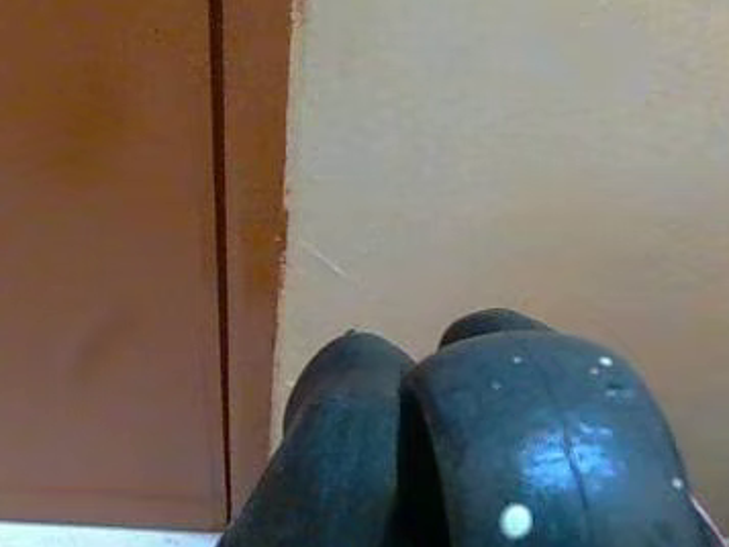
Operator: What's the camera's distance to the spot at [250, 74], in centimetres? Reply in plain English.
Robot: Measured from the camera, the spot at [250, 74] is 43.4 centimetres away.
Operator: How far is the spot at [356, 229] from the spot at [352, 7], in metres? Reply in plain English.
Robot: The distance of the spot at [356, 229] from the spot at [352, 7] is about 0.147 metres.
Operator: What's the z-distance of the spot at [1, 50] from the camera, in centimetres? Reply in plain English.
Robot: From the viewpoint of this photo, the spot at [1, 50] is 44.1 centimetres away.
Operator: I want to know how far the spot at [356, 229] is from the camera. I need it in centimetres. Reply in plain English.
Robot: Measured from the camera, the spot at [356, 229] is 51.1 centimetres away.
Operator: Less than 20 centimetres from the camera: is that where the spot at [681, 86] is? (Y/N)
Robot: N
